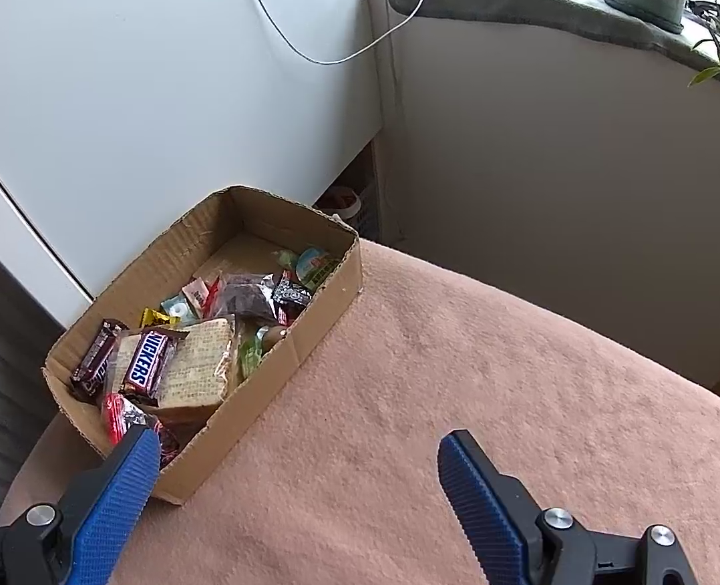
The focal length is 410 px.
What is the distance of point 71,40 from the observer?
22.9 cm

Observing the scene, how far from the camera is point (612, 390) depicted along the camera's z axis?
316mm

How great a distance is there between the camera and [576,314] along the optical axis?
0.868m

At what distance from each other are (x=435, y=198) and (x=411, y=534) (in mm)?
720

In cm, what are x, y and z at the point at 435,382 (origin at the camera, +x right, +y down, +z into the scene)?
(6.4, 7.4, 33.4)

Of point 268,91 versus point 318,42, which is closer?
point 268,91

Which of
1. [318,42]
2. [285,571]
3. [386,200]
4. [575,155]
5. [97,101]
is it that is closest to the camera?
[285,571]

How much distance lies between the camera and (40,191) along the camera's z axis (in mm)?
263

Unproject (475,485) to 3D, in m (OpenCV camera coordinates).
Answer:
(0.028, 0.044, 0.086)

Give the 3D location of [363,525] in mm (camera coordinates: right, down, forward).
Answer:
(7, 168, 267)

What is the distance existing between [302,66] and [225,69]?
14.9cm

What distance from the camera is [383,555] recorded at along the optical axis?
0.825ft

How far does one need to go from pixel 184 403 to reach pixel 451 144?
0.659 m

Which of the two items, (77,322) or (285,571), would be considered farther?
(77,322)

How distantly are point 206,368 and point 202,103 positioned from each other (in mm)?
288

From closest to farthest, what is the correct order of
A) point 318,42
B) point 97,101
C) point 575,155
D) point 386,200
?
1. point 97,101
2. point 318,42
3. point 575,155
4. point 386,200

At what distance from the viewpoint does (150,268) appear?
14.65 inches

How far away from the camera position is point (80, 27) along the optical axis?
0.231 meters

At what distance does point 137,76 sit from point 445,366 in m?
0.385

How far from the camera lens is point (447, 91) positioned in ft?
2.146

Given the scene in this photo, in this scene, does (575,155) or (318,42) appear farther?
(575,155)

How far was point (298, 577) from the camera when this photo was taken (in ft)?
0.790

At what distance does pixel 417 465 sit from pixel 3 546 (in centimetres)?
28.6
